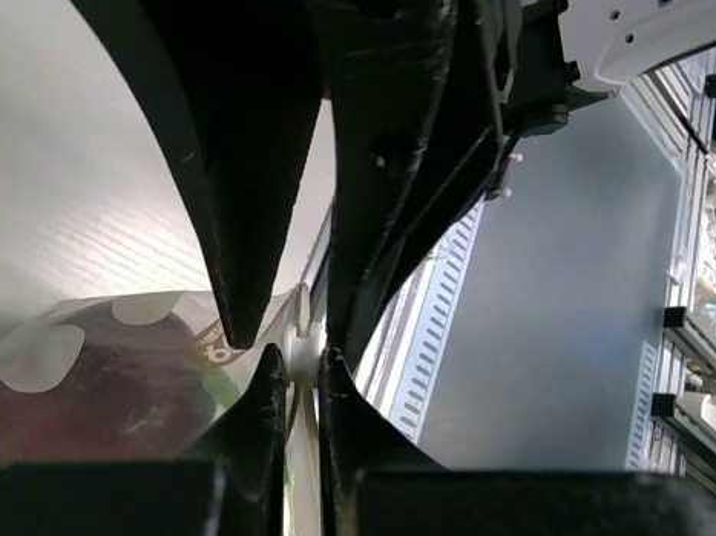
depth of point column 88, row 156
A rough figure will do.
0.34 metres
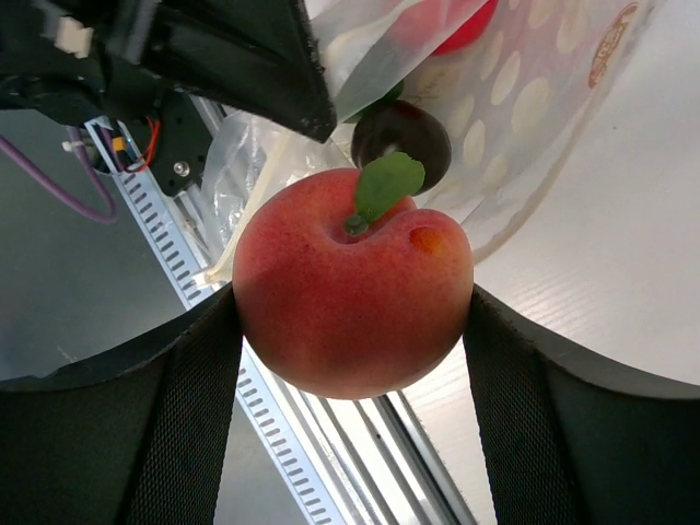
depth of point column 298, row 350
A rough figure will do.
0.12 metres
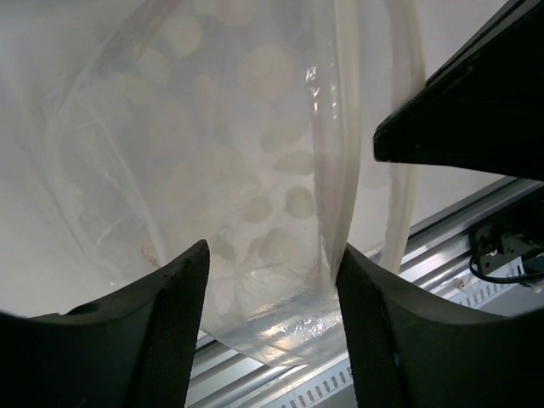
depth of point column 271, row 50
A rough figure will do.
0.29 metres
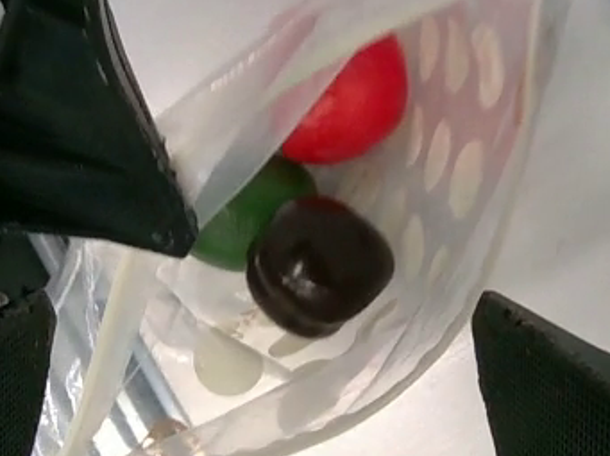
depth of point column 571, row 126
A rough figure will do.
0.37 metres
